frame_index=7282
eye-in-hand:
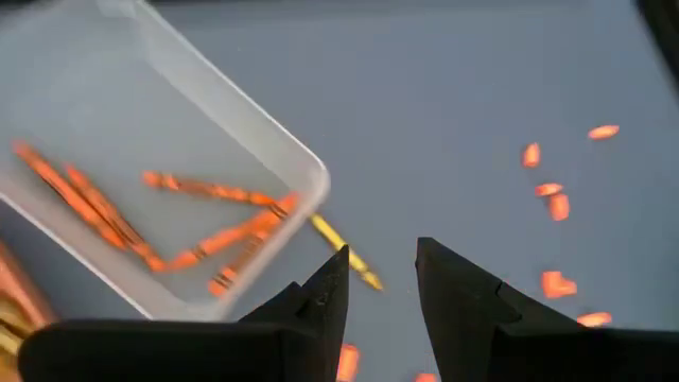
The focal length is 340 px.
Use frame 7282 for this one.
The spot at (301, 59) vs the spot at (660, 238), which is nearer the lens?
the spot at (301, 59)
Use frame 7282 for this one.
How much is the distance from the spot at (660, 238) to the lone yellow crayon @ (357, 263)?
37.8 centimeters
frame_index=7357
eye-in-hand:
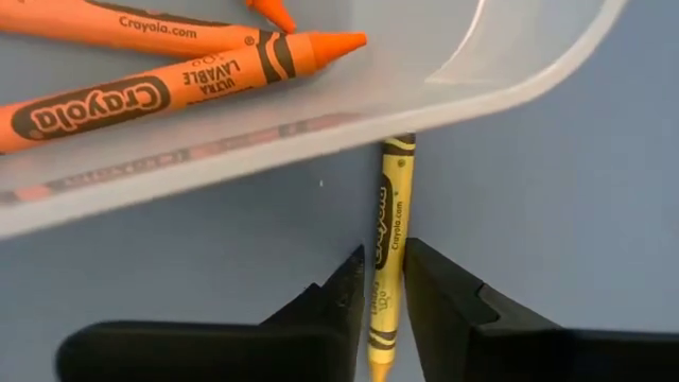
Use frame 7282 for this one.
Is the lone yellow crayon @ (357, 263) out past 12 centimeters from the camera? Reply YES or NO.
YES
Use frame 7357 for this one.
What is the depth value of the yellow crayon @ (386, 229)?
9.3 centimeters
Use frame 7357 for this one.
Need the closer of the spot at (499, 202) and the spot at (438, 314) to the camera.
the spot at (438, 314)
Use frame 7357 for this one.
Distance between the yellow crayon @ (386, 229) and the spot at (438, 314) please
2.7 centimeters
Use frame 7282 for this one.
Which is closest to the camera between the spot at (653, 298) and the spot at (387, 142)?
the spot at (387, 142)
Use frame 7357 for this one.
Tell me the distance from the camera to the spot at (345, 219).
9.4 centimeters
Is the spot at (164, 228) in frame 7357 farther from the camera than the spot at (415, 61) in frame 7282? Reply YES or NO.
NO
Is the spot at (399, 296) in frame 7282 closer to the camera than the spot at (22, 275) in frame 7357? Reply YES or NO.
NO
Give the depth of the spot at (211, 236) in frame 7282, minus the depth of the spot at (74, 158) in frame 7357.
17.7 centimeters
